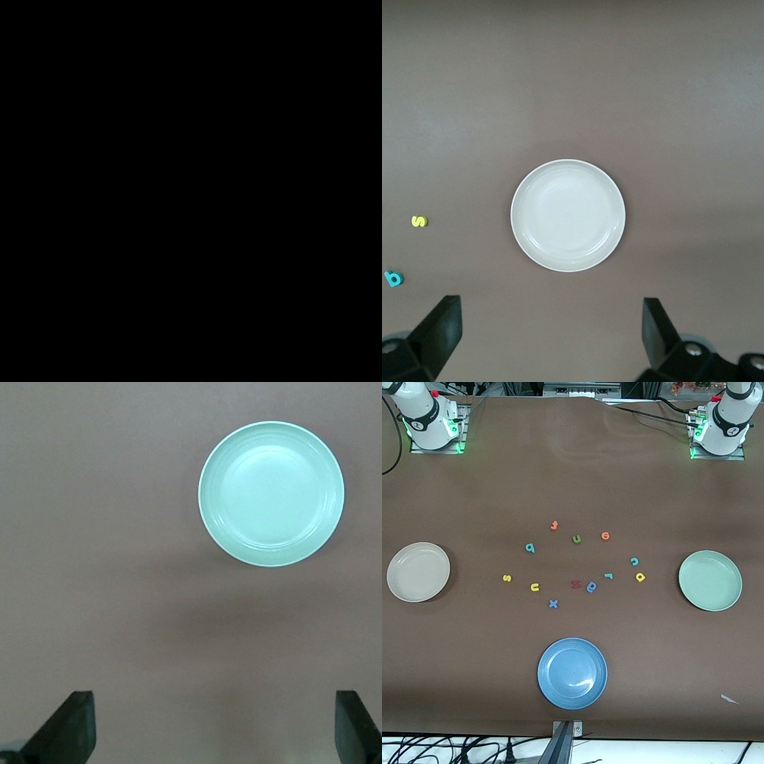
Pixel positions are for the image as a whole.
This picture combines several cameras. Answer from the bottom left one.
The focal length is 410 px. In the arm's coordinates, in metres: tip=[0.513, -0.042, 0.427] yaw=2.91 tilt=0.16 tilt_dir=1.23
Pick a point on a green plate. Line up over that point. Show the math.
Green plate: at (272, 495)
Spot straight below the gripper: (239, 514)
Error right in the picture ≈ 0.046 m
Error up in the picture ≈ 0.026 m
Picture right, in the arm's axes = (cos(yaw), sin(yaw)) = (cos(2.91), sin(2.91)) = (-0.973, 0.230)
Picture up, in the arm's axes = (-sin(yaw), cos(yaw)) = (-0.230, -0.973)
Move = error right × picture right + error up × picture up = 0.046 × (-0.973, 0.230) + 0.026 × (-0.230, -0.973) = (-0.051, -0.015) m
New position = tip + move = (0.513, -0.042) + (-0.051, -0.015) = (0.462, -0.057) m
Distance to move = √((-0.051)² + (-0.015)²) = 0.053 m
Lined up to begin with (within 0.02 m)? 0.053 ≥ 0.02, so no
